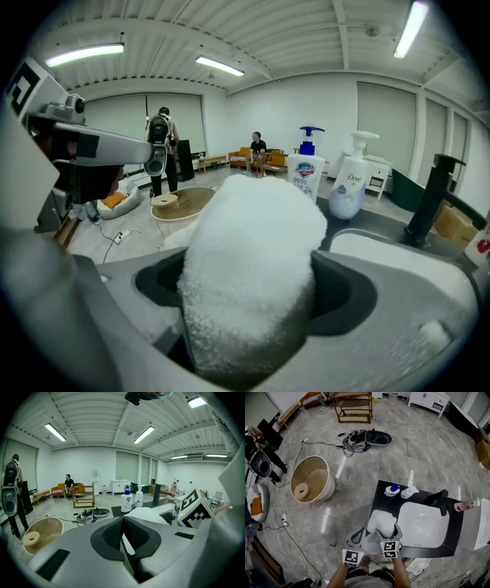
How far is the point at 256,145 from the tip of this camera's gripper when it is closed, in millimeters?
3149

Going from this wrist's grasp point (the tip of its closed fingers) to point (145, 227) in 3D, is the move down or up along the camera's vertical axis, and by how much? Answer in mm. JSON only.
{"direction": "down", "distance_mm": 441}

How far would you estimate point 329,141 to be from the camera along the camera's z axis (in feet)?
7.862

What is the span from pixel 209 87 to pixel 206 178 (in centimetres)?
338.8

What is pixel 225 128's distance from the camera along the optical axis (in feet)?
13.870

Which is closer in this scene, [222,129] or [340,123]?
[340,123]

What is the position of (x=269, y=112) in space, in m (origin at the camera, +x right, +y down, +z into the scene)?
(0.673, -2.424, 3.094)

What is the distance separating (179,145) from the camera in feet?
8.343

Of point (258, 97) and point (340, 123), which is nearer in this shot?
point (340, 123)

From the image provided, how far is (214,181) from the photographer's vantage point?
2.836 metres

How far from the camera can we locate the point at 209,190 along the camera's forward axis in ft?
3.931

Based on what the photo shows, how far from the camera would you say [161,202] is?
763 millimetres

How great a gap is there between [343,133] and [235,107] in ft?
11.963

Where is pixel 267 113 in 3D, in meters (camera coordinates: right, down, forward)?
(0.612, -2.436, 3.153)

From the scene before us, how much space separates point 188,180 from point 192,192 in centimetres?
201.1

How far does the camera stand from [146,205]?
186.3 centimetres

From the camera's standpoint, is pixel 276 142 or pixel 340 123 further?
pixel 276 142

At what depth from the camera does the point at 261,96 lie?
9.998 ft

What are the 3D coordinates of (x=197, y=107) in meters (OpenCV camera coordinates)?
(-1.774, -3.057, 3.439)

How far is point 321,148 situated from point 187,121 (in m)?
4.221

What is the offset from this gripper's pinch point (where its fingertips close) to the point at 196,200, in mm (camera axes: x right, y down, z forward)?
(-575, 28, 1154)

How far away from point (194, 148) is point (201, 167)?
824mm

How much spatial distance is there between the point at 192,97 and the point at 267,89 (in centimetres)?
255.3

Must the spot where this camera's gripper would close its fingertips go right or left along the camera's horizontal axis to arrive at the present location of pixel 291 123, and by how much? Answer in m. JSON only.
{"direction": "right", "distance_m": 1.214}

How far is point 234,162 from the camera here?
12.889ft

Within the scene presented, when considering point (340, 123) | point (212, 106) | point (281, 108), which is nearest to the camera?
point (340, 123)

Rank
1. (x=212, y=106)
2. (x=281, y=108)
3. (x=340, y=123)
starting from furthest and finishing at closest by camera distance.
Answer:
1. (x=212, y=106)
2. (x=281, y=108)
3. (x=340, y=123)
